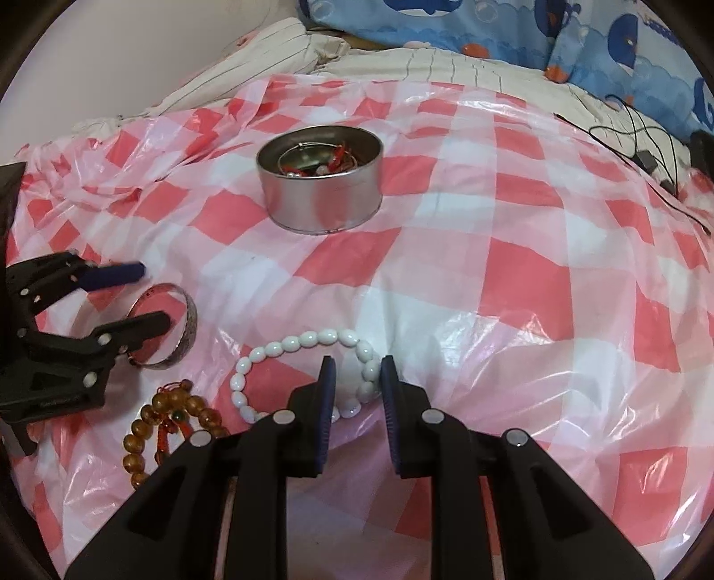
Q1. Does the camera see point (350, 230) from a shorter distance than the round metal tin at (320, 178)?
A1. No

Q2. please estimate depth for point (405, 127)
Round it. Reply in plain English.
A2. Its depth is about 30 cm.

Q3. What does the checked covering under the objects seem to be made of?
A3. It seems to be made of thin, shiny plastic.

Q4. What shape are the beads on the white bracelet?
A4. The white beads are rounded, like small balls or ovals.

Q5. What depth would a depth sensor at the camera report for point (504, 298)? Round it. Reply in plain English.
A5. Maybe 12 cm.

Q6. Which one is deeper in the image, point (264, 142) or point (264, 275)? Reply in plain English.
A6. point (264, 142)

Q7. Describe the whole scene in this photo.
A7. A shiny red and white checked sheet covers a surface, with a round metal tin, a white bead bracelet, a brown bead bracelet and a silvery bangle resting on it. Black gripper jaws reach in from the bottom and another black gripper comes in from the left. Behind are pale striped fabric, a blue cloth with a whale pattern and some dark cables.

